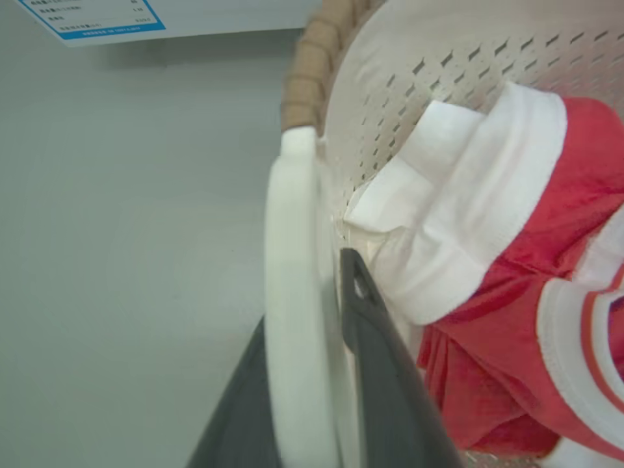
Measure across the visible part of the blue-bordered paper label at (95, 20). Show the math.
Real size ≈ 7.7 cm
Opposite edges: (40, 20), (160, 20)
Apparent size = 160 - 40 = 120 px
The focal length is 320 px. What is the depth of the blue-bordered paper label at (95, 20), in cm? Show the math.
Distance = focal length * real size / apparent size = 320 * 7.7 / 120 = 20.5 cm
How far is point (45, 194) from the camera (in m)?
0.291
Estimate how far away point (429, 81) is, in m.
0.167
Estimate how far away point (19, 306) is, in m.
0.280
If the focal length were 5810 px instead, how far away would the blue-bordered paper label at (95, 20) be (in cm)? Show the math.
Distance = focal length * real size / apparent size = 5810 * 7.7 / 120 = 372.8 cm
